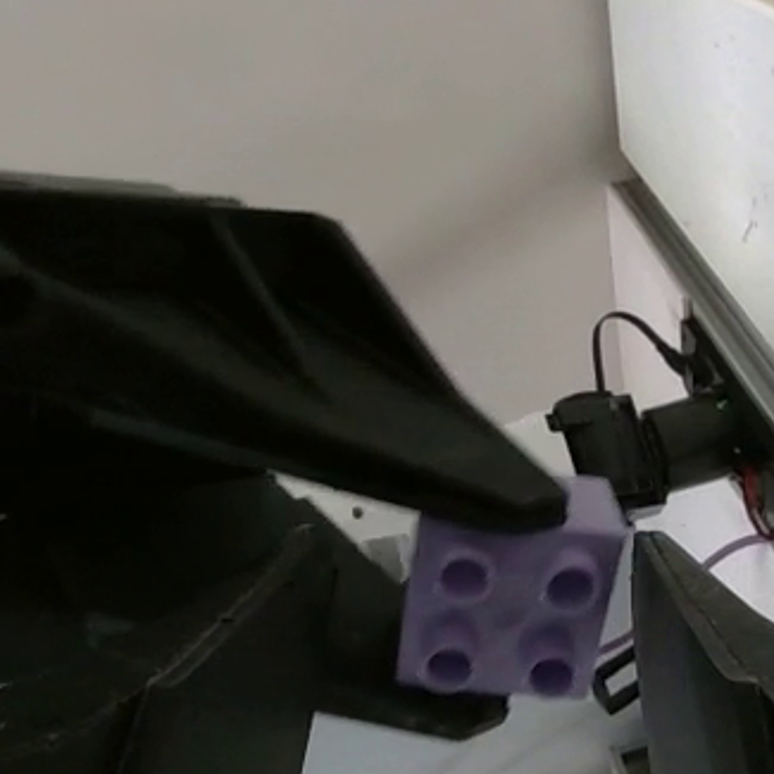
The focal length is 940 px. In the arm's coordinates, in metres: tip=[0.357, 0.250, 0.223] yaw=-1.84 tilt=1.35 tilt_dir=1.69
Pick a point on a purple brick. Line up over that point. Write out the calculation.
Purple brick: at (503, 608)
Going straight down, the gripper lands at: (479, 542)
Gap right in the image ≈ 0.012 m
Gap up in the image ≈ 0.006 m, ignoring height (the point only appears below the landing spot because of the viewpoint)
Image right, in the arm's axes = (cos(yaw), sin(yaw)) = (cos(-1.84), sin(-1.84)) = (-0.266, -0.964)
Image up, in the arm's axes = (-sin(yaw), cos(yaw)) = (0.964, -0.266)
Move = gap right × image right + gap up × image up = 0.012 × (-0.266, -0.964) + 0.006 × (0.964, -0.266) = (0.003, -0.013) m
Goal = tip + move = (0.357, 0.250) + (0.003, -0.013) = (0.360, 0.237) m
Distance to move = √(0.003² + (-0.013)²) = 0.013 m
Lined up to begin with (within 0.02 m)? 0.013 < 0.02, so yes
